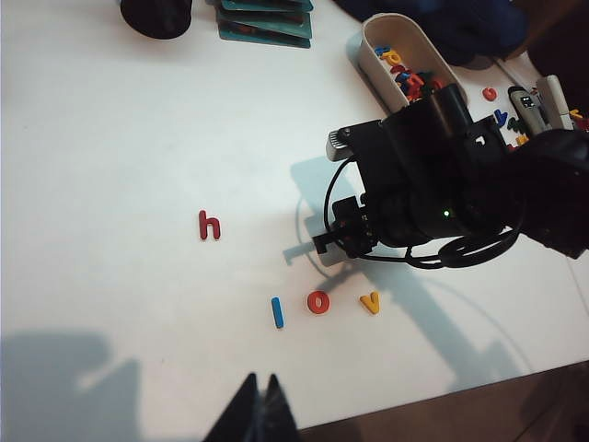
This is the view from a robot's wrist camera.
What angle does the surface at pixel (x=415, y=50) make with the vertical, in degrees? 14 degrees.
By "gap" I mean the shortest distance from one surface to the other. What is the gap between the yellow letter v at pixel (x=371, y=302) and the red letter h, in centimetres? 17 centimetres.
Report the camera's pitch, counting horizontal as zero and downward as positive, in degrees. 61 degrees.
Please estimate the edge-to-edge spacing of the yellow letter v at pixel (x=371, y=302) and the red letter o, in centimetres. 4 centimetres.
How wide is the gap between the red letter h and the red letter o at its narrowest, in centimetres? 12 centimetres.
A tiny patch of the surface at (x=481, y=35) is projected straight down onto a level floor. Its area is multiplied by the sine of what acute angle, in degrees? 13 degrees.
